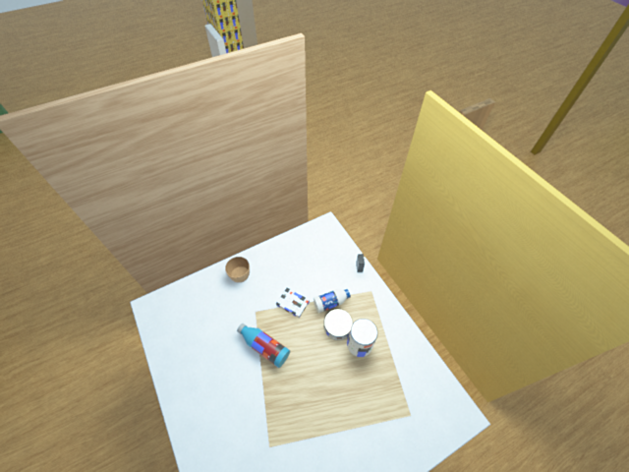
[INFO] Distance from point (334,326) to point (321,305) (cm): 7.2
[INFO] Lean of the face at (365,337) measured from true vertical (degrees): 89
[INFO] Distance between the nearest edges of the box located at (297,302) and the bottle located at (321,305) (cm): 1.0
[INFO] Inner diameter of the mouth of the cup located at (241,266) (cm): 7.4
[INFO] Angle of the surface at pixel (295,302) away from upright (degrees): 90
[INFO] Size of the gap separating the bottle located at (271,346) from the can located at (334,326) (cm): 11.5
